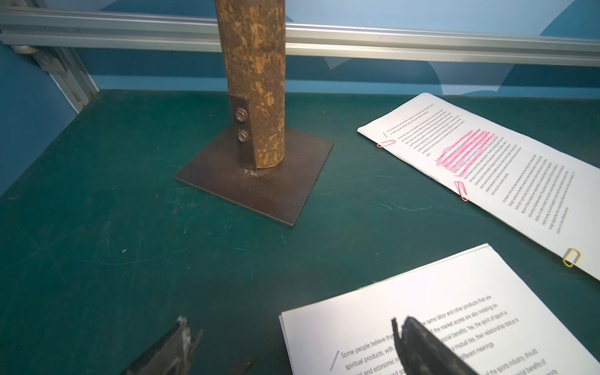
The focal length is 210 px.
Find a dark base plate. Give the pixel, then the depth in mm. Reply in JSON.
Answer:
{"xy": [253, 195], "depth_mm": 214}

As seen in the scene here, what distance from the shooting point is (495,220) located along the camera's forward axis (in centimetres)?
22.1

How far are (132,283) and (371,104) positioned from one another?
38.0cm

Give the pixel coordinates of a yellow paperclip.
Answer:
(572, 257)

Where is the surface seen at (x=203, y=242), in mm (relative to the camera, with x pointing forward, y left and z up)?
(184, 81, -31)

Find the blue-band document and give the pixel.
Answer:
(454, 307)

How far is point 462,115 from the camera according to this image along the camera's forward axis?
0.351 m

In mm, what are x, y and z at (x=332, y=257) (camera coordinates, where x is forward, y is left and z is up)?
(184, -32, -44)

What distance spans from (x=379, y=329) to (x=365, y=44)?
353 millimetres

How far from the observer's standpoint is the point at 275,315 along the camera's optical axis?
0.503ft

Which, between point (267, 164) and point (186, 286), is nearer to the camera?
point (186, 286)

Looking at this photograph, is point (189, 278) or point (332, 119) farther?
point (332, 119)

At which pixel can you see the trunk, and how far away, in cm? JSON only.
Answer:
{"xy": [253, 82], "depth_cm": 16.9}

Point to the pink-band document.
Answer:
[519, 182]

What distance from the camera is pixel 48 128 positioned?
272mm

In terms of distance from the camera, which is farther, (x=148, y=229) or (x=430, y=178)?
(x=430, y=178)

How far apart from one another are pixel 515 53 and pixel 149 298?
57.5cm

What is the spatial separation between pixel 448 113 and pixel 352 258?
323 millimetres

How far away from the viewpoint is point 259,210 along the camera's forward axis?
204mm

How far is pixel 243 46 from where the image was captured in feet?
0.490

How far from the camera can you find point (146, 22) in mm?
261

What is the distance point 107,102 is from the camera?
1.019 feet
